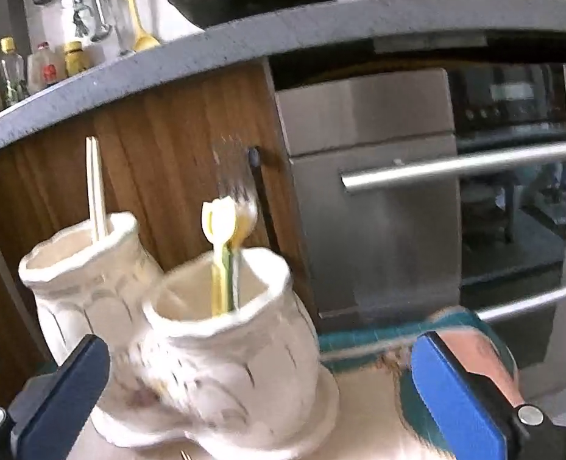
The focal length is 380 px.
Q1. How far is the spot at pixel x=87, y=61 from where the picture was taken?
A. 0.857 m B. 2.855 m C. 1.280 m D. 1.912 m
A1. A.

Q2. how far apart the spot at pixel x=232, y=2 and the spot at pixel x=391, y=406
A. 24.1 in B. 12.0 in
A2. A.

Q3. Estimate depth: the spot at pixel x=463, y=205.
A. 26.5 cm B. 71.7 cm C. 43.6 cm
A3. C.

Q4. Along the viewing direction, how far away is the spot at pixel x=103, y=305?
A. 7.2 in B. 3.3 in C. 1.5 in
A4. A.

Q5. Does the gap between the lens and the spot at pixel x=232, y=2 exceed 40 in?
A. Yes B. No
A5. B.

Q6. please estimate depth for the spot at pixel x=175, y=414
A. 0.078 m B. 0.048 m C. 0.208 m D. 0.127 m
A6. C.

